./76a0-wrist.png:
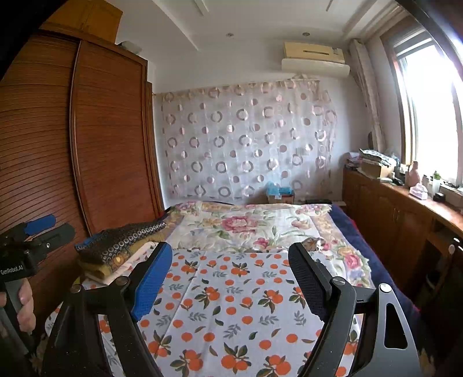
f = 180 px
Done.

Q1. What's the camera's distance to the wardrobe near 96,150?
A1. Close to 0.76 m.

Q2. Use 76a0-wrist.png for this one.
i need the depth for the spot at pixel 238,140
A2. Approximately 2.14 m.

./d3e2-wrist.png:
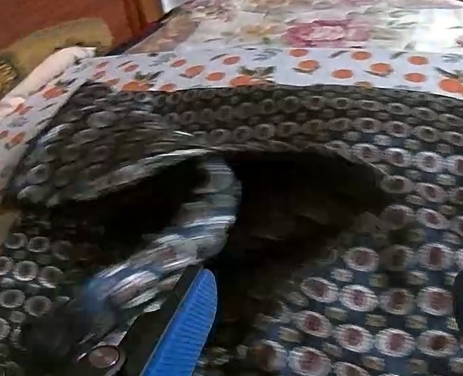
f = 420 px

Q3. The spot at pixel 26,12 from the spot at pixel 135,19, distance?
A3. Just about 0.51 m.

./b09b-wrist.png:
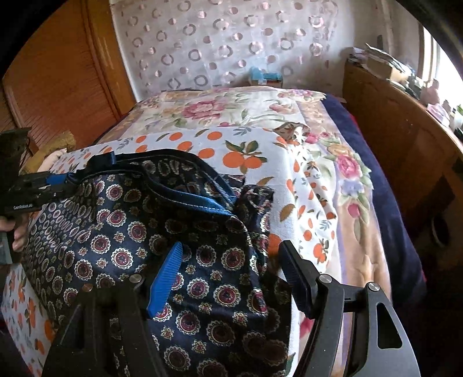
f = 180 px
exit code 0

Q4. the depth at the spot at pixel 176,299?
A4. Its depth is about 0.10 m.

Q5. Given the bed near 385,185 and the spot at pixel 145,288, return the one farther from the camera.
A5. The farther one is the bed near 385,185.

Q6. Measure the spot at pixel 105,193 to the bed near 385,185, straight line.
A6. Just about 0.81 m.

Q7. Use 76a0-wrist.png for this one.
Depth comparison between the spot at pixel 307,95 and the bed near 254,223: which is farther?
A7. the spot at pixel 307,95

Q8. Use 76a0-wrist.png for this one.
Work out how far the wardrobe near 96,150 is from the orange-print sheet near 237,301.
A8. I get 0.99 m.

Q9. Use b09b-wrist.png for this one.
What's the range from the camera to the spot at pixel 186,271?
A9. Close to 0.12 m.

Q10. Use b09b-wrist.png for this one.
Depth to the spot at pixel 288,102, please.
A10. Looks like 0.96 m.

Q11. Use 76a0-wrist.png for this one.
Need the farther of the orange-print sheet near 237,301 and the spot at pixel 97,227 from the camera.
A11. The spot at pixel 97,227.

